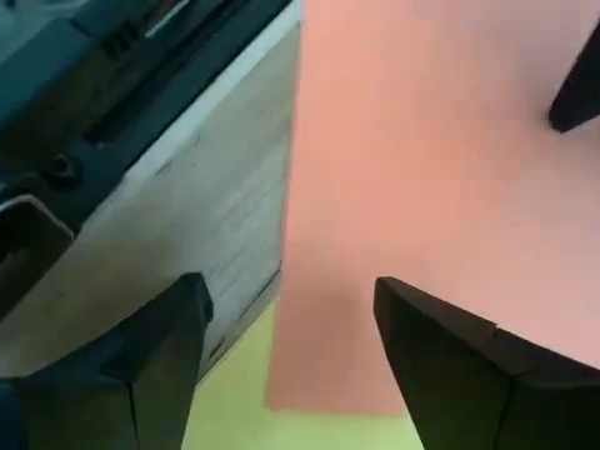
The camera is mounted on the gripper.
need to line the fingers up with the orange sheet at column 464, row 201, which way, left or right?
Right
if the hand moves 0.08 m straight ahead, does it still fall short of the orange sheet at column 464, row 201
No
